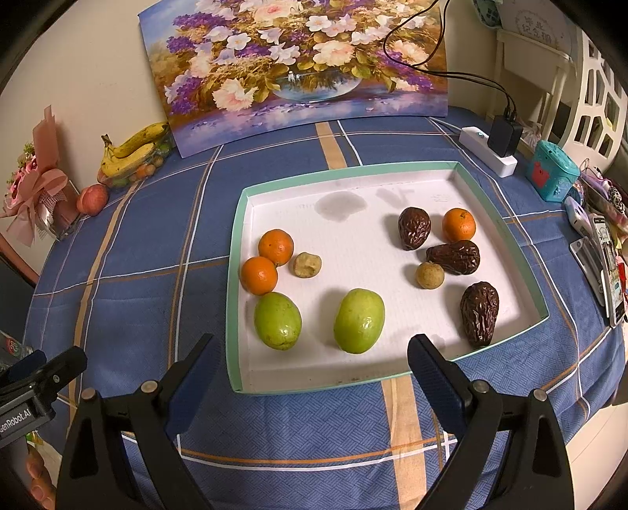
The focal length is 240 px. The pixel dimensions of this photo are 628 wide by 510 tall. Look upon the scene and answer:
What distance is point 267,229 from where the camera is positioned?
0.276 metres

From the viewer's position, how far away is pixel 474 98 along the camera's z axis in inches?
16.15

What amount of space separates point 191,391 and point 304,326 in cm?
14.2

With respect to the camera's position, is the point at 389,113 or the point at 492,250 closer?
the point at 492,250

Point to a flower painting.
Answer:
[298,59]

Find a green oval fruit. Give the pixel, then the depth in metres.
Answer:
(278, 321), 0.182 metres

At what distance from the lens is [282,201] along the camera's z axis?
0.297 metres

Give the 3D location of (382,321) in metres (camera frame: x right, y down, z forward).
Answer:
(0.055, 0.041, 0.182)

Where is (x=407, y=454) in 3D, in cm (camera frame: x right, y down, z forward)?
(7.5, 14.7, 13.8)

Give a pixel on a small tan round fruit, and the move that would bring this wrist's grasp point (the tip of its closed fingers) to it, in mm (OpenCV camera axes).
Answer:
(307, 265), offset (-6, -40, 90)

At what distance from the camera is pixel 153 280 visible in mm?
265

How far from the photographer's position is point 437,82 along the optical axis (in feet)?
1.108

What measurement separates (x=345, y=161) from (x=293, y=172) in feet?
0.254

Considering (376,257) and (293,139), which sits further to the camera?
(293,139)

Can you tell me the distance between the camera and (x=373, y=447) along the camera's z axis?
5.80 inches

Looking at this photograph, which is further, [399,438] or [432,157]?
[432,157]

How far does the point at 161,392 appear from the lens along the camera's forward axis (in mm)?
62

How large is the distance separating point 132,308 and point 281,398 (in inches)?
8.89

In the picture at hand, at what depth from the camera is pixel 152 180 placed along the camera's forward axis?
0.408 meters

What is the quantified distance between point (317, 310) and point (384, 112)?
1.397 feet
